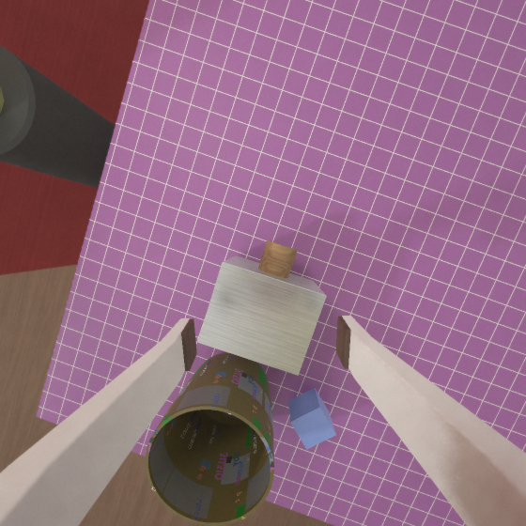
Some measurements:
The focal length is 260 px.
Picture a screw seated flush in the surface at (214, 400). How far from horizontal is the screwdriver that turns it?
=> 0°.
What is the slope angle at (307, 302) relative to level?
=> 0°.
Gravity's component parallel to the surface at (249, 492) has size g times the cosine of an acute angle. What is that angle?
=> 1°.
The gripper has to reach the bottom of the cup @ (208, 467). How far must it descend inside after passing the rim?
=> 82 mm.
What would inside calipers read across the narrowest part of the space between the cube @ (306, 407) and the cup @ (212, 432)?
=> 17 mm.
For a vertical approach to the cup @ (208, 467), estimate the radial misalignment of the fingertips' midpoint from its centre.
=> 99 mm.
